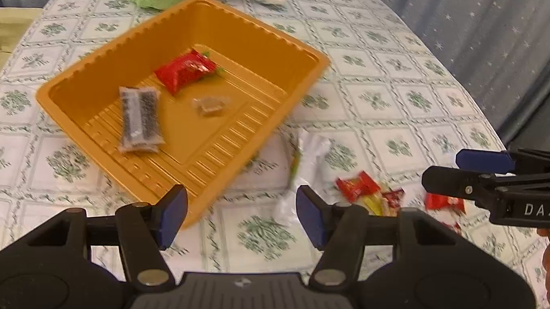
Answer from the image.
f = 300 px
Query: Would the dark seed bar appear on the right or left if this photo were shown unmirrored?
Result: Left
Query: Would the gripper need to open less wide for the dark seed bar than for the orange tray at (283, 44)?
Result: Yes
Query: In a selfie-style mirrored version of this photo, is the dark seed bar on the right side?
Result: Yes
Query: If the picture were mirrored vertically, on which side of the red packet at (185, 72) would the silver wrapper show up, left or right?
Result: Right
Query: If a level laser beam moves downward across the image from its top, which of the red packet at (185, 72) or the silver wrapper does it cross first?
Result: The red packet
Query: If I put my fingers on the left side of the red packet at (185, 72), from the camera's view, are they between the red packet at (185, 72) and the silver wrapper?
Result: No
